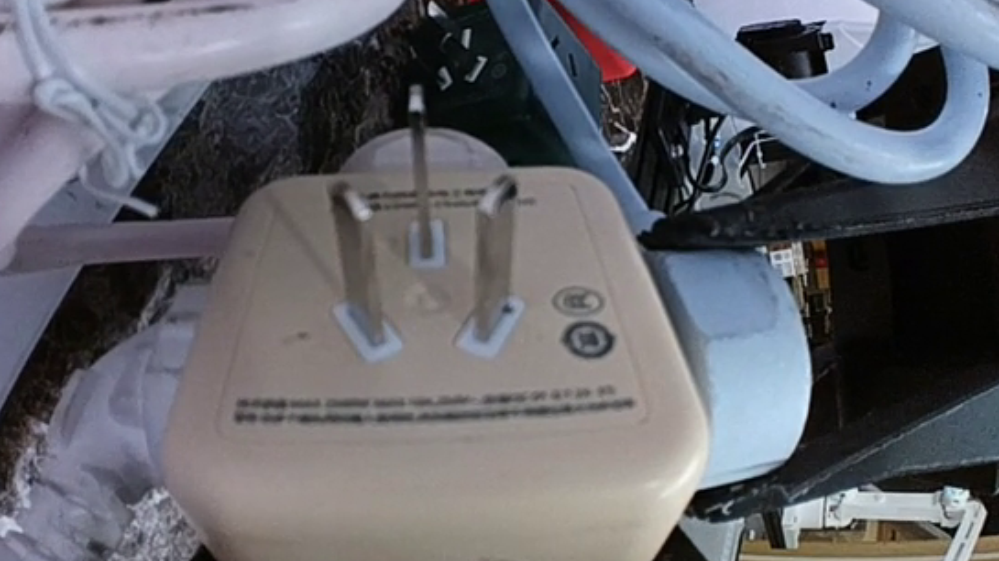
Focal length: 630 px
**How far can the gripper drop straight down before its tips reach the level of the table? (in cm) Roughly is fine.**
Approx. 9 cm.

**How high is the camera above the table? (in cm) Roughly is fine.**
Approx. 15 cm.

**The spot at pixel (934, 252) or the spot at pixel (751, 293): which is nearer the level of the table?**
The spot at pixel (751, 293).

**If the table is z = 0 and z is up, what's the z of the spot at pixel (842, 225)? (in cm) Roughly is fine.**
Approx. 14 cm.

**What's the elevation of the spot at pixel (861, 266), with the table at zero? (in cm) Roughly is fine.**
Approx. 15 cm.

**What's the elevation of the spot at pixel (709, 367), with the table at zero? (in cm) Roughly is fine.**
Approx. 13 cm.

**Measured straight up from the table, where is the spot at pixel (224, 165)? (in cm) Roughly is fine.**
Approx. 0 cm.

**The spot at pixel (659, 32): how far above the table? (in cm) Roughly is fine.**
Approx. 13 cm.

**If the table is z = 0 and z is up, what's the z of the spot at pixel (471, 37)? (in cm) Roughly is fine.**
Approx. 3 cm.

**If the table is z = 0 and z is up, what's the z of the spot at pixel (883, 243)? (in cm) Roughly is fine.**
Approx. 15 cm.

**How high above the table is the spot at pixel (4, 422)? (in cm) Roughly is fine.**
Approx. 0 cm.

